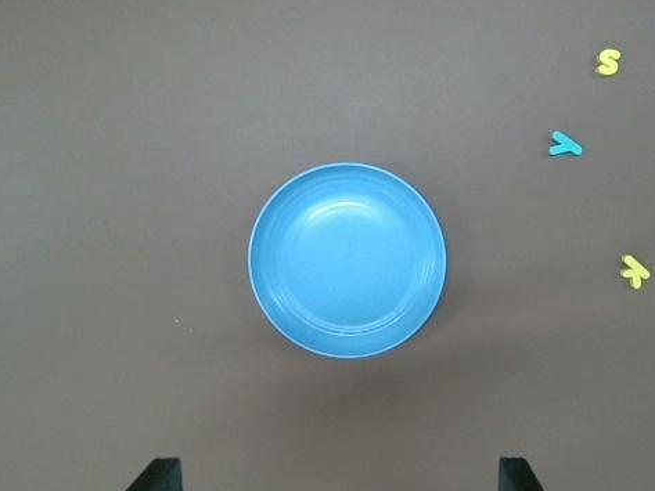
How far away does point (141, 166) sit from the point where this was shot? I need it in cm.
57.1 cm
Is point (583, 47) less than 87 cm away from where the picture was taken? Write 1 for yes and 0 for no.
1
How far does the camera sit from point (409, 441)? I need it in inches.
22.6 in
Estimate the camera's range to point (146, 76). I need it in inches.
22.1 in
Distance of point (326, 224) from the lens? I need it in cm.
55.1 cm
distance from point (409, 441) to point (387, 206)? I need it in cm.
25.8 cm
